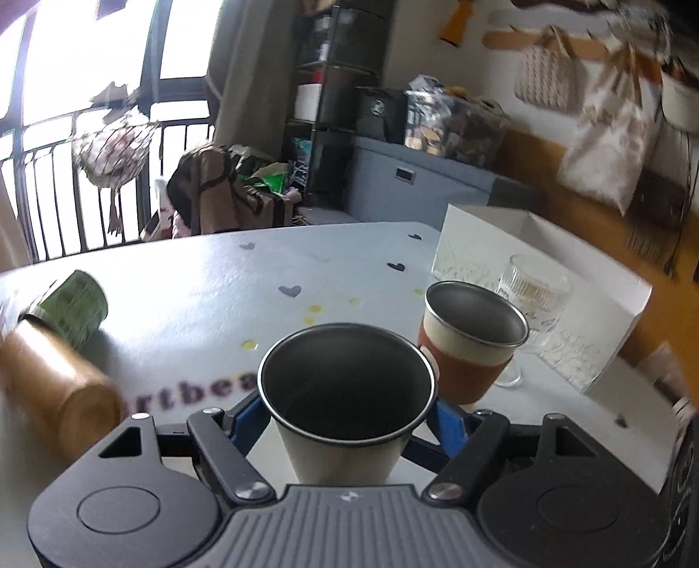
(1) The point at (485, 269) is how far from the worktop near (195, 301)?
Solution: around 14.4 inches
(2) Guess how far the white cup near (347, 394) is from the lens.
Solution: around 6.1 inches
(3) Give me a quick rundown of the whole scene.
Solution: A gripper is at a table with a cup between its jaws, and another cup, a clear glass and an open box sit off to the right. On the left a green cylinder and a shiny copper-coloured one are lying on the table. Behind are a bright window with railings, a shelf, storage boxes and bags hanging on the wall.
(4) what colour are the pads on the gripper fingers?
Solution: Blue
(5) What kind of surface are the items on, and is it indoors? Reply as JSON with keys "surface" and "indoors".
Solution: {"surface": "white tabletop with small printed hearts", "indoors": true}
(6) How much farther into the scene does the point at (123, 254) lie than the worktop near (195, 301)?
Solution: around 2.9 inches
